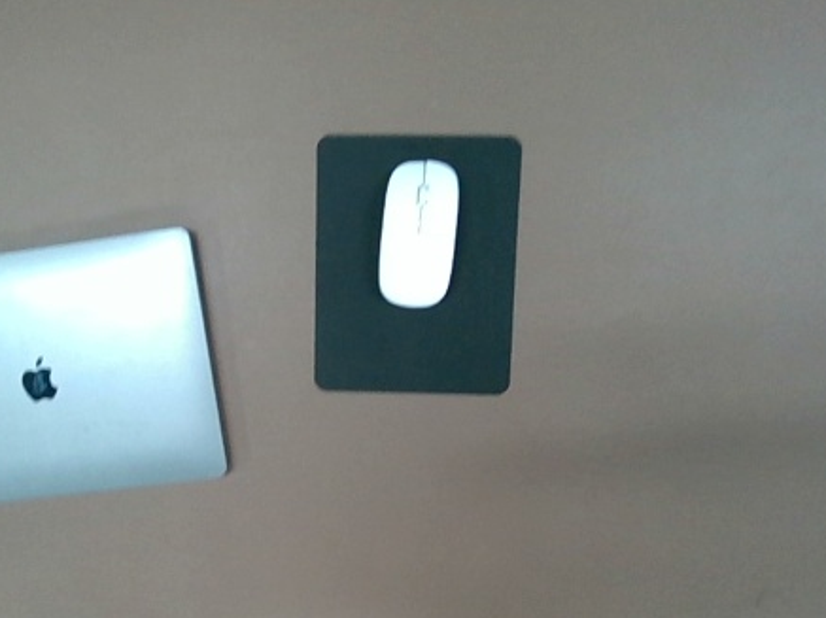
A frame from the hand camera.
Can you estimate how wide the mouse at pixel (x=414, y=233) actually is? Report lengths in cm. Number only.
6.2

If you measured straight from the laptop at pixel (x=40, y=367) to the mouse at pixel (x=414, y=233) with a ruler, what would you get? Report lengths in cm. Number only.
33.5

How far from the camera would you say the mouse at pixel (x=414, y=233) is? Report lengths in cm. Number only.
58.0

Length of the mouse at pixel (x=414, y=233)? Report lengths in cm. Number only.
11.8

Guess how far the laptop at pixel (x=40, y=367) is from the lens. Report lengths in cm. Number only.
62.6

